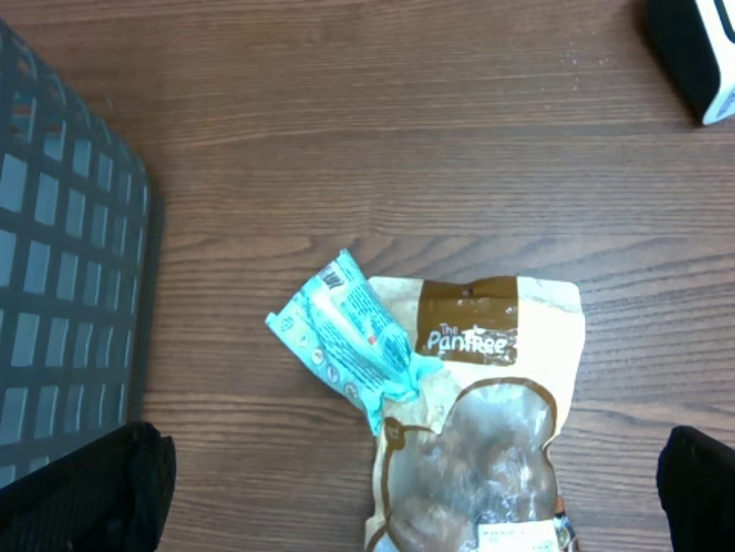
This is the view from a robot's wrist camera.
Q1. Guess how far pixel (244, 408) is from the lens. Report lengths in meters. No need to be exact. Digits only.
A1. 0.38

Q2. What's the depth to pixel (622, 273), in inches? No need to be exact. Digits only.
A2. 14

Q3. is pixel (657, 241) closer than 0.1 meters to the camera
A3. No.

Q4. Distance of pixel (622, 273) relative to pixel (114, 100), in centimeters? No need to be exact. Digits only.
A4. 44

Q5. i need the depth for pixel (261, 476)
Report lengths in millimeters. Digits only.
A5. 365

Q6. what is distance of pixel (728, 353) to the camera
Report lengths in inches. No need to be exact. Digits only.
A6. 13

